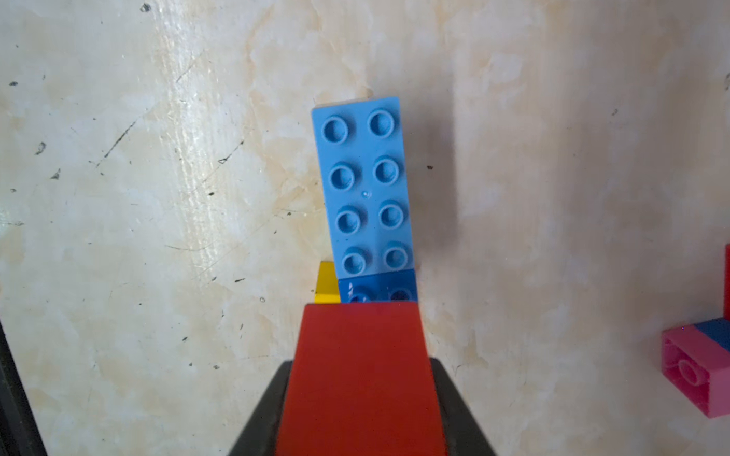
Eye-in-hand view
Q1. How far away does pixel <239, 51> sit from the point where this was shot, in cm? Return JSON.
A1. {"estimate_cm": 16.2}

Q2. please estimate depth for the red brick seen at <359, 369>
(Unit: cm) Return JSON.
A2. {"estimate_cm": 8.2}

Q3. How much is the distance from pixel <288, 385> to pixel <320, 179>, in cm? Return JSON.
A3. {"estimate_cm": 11.9}

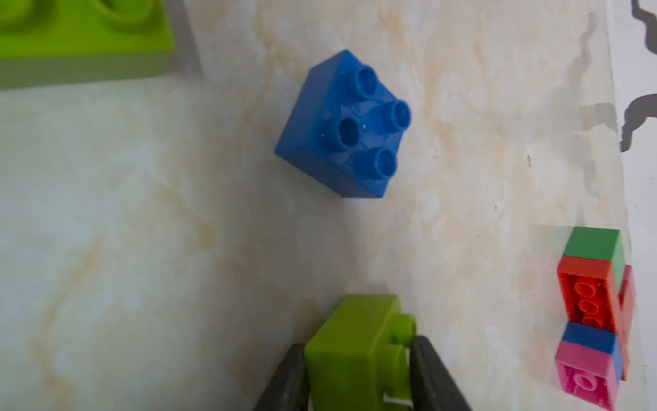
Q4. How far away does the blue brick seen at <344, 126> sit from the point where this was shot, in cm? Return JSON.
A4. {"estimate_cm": 8.9}

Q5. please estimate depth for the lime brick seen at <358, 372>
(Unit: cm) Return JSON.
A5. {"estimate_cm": 8.3}

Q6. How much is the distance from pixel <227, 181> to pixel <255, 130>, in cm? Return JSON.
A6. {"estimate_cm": 1.6}

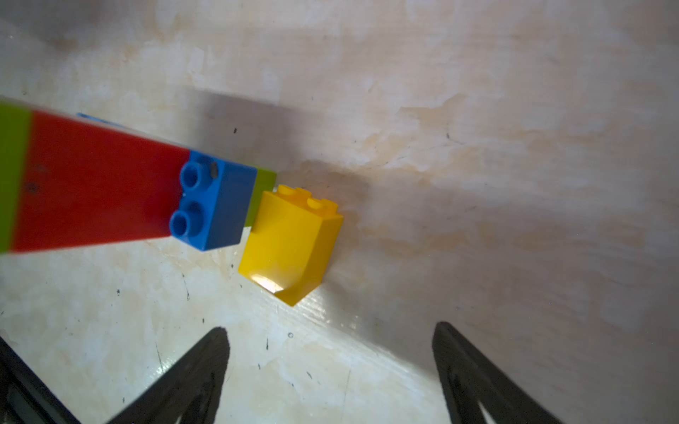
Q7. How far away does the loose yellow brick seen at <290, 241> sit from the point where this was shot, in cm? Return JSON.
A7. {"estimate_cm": 10.4}

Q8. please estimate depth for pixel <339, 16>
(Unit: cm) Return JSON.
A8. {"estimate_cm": 13.2}

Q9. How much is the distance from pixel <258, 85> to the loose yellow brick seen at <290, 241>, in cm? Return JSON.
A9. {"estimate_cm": 10.0}

